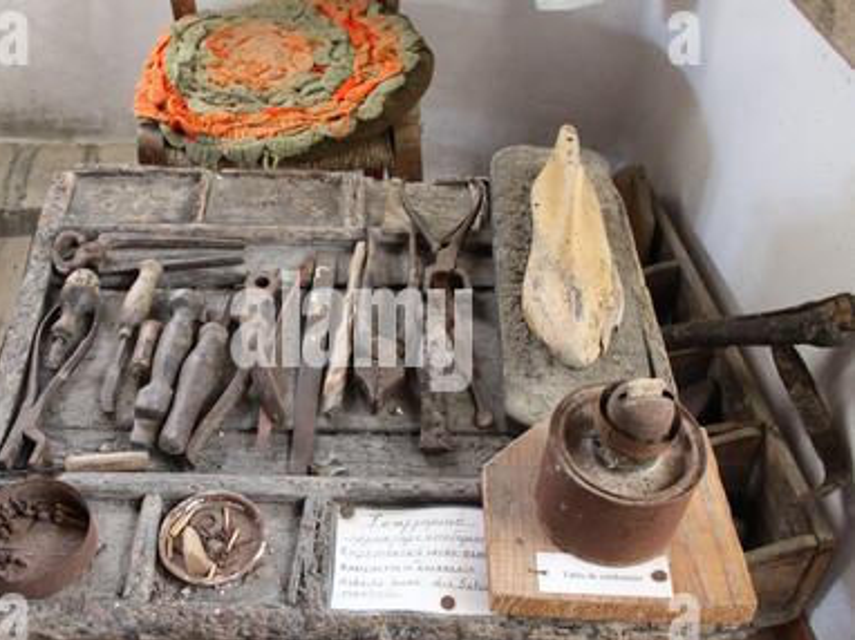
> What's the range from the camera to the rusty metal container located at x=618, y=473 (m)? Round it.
~0.98 metres
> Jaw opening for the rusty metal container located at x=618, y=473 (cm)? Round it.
~12 centimetres
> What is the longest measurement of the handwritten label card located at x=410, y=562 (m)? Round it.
~0.10 metres
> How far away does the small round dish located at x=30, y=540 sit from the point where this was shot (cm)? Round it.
~109 centimetres
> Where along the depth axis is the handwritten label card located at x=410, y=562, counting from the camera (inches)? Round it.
~43 inches
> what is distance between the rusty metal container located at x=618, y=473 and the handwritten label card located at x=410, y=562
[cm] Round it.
~18 centimetres
